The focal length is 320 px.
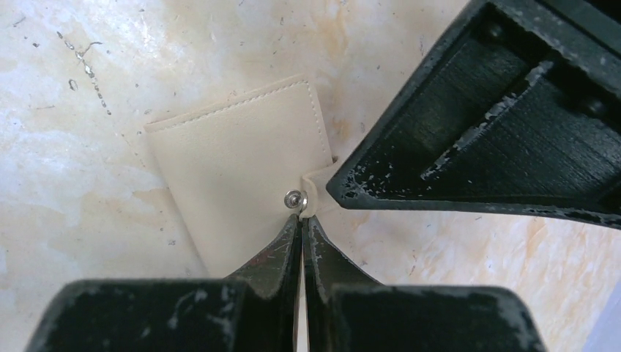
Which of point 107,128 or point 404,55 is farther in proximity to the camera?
point 404,55

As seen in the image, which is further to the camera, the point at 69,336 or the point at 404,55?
the point at 404,55

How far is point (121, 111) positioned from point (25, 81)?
0.03m

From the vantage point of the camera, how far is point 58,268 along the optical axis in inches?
5.25

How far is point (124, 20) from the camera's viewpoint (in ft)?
0.41

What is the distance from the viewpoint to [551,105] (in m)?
0.08

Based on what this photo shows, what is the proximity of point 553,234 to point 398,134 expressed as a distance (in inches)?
12.09

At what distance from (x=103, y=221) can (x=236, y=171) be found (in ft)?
0.20

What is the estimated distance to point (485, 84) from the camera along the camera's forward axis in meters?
0.09

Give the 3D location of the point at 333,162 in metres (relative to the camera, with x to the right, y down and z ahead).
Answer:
(0.013, -0.009, 0.178)

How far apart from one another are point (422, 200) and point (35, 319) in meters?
0.17

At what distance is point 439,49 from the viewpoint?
3.37 inches

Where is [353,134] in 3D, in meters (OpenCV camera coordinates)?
(0.024, -0.025, 0.182)

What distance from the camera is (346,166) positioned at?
0.12 meters

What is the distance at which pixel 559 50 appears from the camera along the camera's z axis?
0.07 m

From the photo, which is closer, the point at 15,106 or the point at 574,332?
the point at 15,106

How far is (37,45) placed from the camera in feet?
0.37
